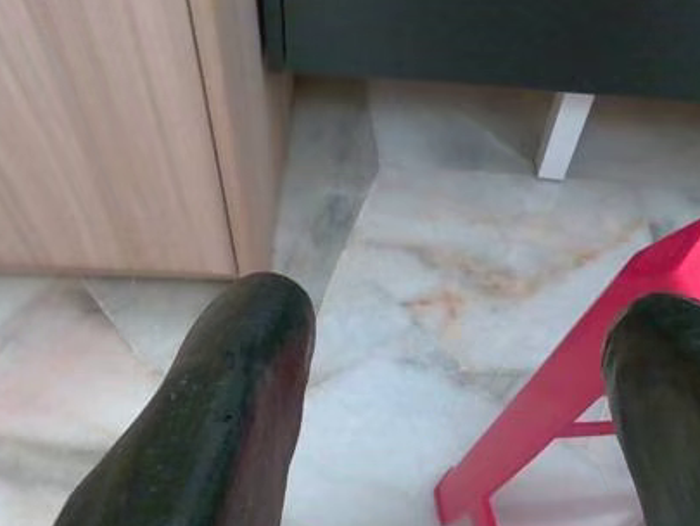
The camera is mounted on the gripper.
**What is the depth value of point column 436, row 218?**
91.2 centimetres

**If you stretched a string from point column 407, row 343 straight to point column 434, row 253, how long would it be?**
13.9 centimetres

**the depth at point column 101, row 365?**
76.8 centimetres

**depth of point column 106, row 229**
68.8 centimetres

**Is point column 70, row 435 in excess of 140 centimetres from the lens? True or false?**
false

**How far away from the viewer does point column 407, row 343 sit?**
79.4 centimetres

